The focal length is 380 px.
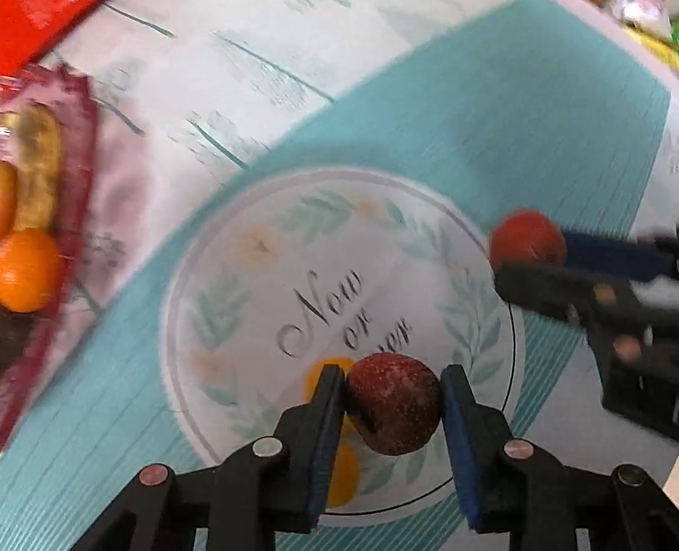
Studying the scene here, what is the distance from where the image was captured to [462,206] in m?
0.228

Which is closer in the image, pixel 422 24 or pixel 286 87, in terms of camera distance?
pixel 286 87

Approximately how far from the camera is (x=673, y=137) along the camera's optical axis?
275 mm

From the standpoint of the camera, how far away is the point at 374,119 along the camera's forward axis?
247 mm

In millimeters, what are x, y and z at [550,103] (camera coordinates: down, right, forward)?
(-151, 177, 268)

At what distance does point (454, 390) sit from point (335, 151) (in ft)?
0.593

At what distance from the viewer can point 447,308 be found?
8.08 inches

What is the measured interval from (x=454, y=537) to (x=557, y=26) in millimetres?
496

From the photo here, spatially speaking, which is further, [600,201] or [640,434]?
[600,201]

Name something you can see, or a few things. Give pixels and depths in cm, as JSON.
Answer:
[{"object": "round printed mat", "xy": [264, 257], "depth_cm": 21.1}, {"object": "dark red speckled fruit", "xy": [393, 403], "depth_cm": 10.5}, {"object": "orange fruit", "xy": [344, 470], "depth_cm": 15.5}]

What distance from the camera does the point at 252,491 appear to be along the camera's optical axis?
6.5 centimetres

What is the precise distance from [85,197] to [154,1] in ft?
1.056

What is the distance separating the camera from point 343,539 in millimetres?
162

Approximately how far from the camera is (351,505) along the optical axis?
16.9 cm

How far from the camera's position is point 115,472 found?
6.55 inches

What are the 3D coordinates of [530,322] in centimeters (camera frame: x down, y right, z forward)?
(2.8, 11.2, 20.4)

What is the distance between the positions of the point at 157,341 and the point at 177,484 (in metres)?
0.139

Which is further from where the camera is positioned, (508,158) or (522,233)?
(508,158)
